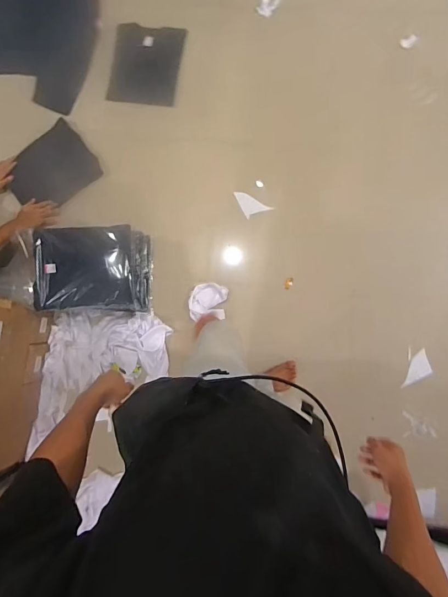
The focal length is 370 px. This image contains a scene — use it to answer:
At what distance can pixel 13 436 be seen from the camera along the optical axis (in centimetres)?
133.2

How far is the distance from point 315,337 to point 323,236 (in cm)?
42.5

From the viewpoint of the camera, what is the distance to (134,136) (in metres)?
1.620

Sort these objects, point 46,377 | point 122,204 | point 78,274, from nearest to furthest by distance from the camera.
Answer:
point 78,274 → point 46,377 → point 122,204

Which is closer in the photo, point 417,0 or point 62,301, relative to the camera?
point 62,301

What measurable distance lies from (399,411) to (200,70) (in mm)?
1641

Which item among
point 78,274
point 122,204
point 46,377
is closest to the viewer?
point 78,274

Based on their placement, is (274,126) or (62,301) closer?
(62,301)

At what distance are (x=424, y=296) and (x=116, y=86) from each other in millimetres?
1546

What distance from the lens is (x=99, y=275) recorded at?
4.403 ft

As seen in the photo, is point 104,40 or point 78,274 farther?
point 104,40

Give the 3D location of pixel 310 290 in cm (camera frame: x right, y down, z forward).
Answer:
(36.6, -3.2, 155.8)

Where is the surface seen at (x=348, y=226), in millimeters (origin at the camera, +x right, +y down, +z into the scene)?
(524, -300, 1554)

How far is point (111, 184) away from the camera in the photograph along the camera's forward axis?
64.82 inches

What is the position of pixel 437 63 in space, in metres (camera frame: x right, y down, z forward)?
(0.878, -0.963, 1.534)

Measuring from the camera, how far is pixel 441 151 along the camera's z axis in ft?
5.162

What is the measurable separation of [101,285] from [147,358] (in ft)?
1.144

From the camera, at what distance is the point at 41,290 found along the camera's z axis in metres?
1.331

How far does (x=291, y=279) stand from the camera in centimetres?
149.7

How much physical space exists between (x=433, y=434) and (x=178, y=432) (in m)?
1.391

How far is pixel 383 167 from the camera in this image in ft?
5.213

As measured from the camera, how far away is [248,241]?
153.6 cm

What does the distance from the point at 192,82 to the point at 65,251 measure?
912mm
